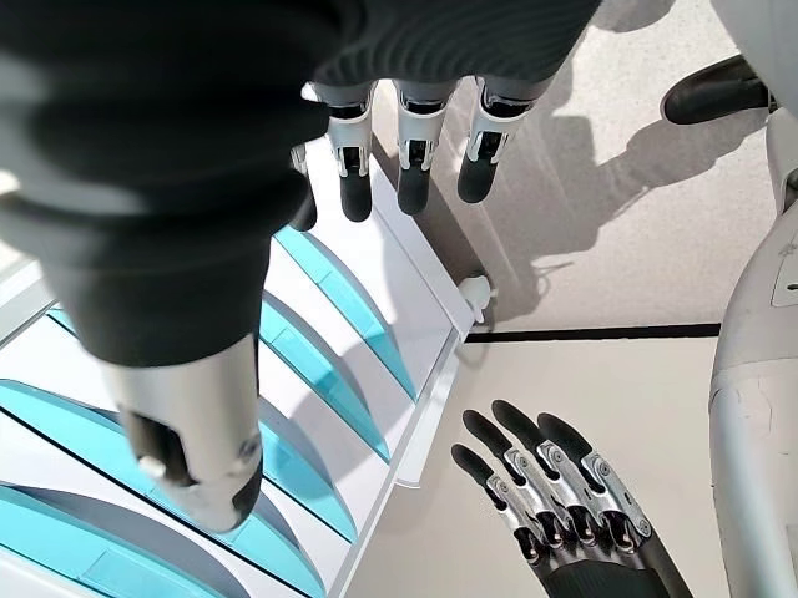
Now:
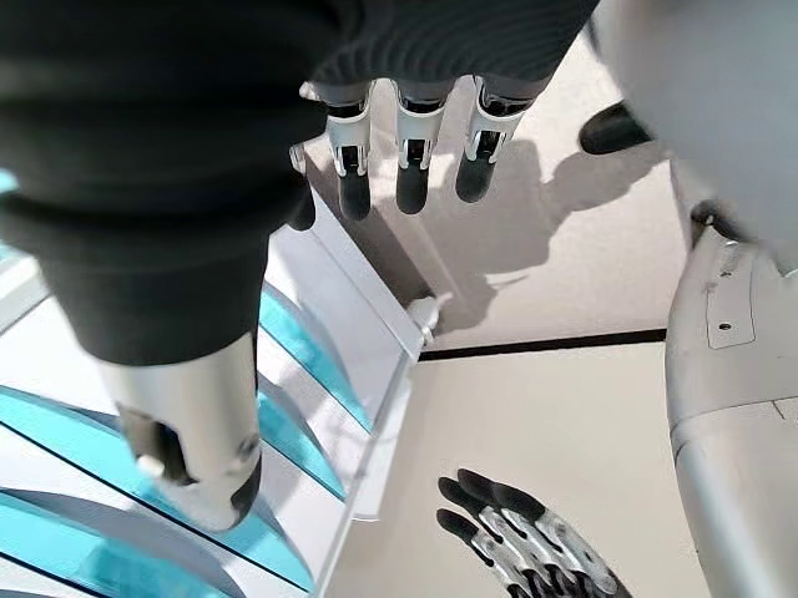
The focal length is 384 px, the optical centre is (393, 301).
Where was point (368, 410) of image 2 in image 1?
[415, 383]
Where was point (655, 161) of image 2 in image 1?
[749, 132]
